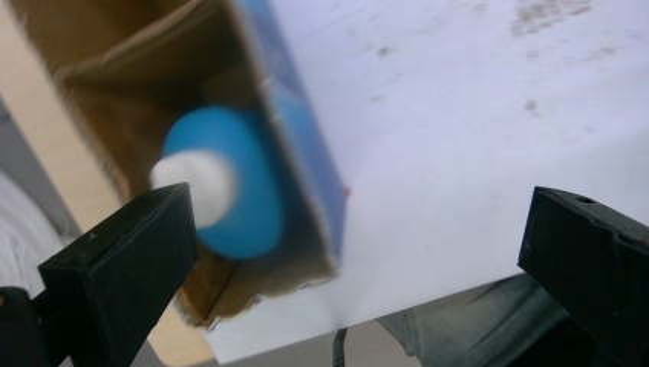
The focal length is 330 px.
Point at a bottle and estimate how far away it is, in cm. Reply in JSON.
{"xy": [218, 158], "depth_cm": 14.7}
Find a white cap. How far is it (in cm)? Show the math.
Location: (199, 167)
Opposite edges: (171, 156), (229, 210)
Span in the image = √((229 − 171)² + (210 − 156)²) = 79 px
Real span ≈ 3.1 cm
Depth = focal length × real span / span in the image = 330 × 3.1 / 79 = 12.9 cm
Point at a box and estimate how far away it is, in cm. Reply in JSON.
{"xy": [147, 58], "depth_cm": 18.0}
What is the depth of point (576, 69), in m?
0.291
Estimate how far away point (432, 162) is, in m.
0.319
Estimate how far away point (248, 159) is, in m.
0.161
